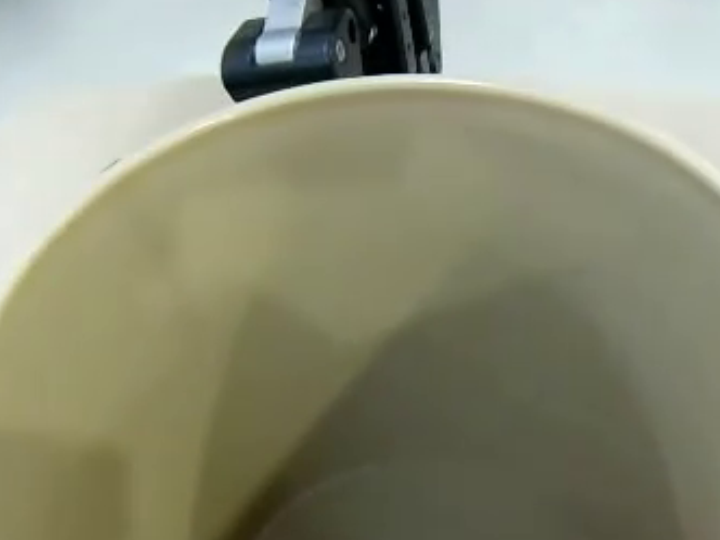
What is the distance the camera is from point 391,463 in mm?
145

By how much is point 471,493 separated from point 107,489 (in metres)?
0.069

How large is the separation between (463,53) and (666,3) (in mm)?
844

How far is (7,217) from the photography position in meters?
0.394

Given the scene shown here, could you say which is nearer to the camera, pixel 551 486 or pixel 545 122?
pixel 545 122

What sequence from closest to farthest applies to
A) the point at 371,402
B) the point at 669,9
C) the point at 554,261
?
the point at 554,261 < the point at 371,402 < the point at 669,9

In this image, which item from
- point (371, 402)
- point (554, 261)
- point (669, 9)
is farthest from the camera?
point (669, 9)

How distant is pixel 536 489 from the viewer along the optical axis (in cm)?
13.7

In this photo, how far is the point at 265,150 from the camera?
0.119 m

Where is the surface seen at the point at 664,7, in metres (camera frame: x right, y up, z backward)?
(1.036, 0.943, -2.512)

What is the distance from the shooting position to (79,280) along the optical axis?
10.3 centimetres

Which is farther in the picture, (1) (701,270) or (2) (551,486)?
(2) (551,486)

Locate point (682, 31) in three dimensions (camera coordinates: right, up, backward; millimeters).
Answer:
(1033, 810, -2364)

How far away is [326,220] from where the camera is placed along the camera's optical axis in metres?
0.125

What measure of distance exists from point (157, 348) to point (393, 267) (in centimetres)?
4.0

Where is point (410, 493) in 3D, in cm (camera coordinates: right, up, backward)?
(1.0, -4.2, -14.5)

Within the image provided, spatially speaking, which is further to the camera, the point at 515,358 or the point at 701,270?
the point at 515,358

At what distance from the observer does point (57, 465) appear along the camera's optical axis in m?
0.095

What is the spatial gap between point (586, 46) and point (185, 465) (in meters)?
2.407

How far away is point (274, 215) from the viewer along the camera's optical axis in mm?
123

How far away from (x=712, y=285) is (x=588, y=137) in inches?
1.06

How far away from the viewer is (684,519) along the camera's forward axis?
0.106m

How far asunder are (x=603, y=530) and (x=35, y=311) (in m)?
0.099
